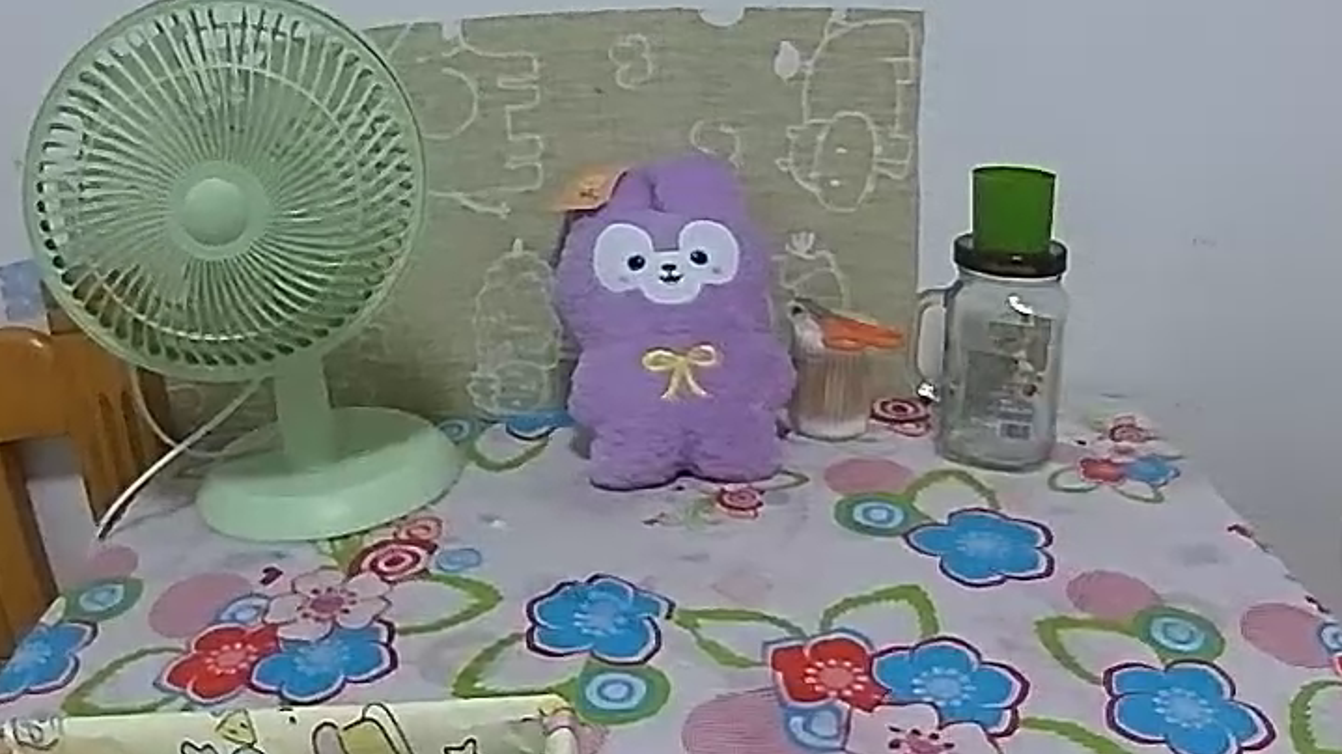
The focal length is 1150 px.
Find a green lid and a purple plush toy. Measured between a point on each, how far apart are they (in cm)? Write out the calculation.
Green lid: at (1006, 195), depth ~ 64.5 cm
Purple plush toy: at (665, 279), depth ~ 70.3 cm
Gap across the image ~ 21.0 cm
Depth gap = 70.3 - 64.5 = 5.8 cm
Straight-line distance = sqrt(gap across the image**2 + depth gap**2) = sqrt(21.0**2 + 5.8**2) = 21.8 cm
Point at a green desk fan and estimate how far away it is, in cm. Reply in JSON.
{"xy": [230, 152], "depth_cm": 53.5}
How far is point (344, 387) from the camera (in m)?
0.834
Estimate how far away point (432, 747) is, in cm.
35.2
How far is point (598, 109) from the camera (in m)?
0.749
